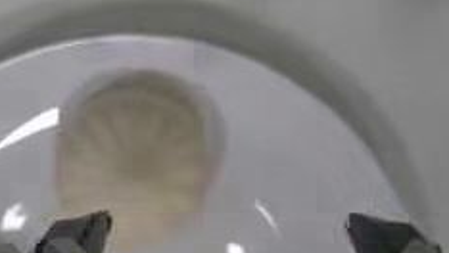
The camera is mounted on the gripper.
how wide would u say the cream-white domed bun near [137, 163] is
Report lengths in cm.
7.8
